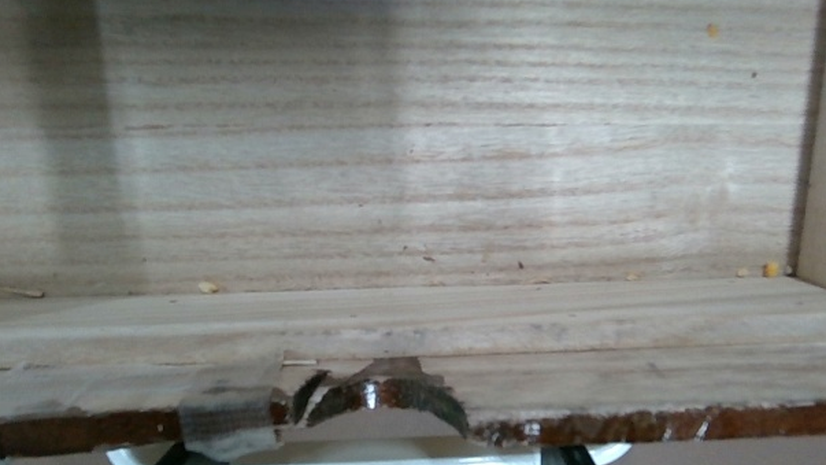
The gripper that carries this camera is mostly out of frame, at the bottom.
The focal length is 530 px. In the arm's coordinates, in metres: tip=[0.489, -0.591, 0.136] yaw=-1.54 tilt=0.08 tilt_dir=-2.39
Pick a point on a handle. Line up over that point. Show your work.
Handle: pixel (376, 464)
Where the gripper would land: (387, 392)
Error right in the picture ≈ -0.005 m
Error up in the picture ≈ -0.028 m
Picture right, in the arm's axes = (cos(yaw), sin(yaw)) = (cos(-1.54), sin(-1.54)) = (0.031, -1.000)
Picture up, in the arm's axes = (-sin(yaw), cos(yaw)) = (1.000, 0.031)
Move = error right × picture right + error up × picture up = -0.005 × (0.031, -1.000) + (-0.028) × (1.000, 0.031) = (-0.028, 0.004) m
New position = tip + move = (0.489, -0.591) + (-0.028, 0.004) = (0.461, -0.587) m
Length of the move = √((-0.028)² + 0.004²) = 0.028 m
Lined up before moving (within 0.02 m)? 0.028 ≥ 0.02, so no
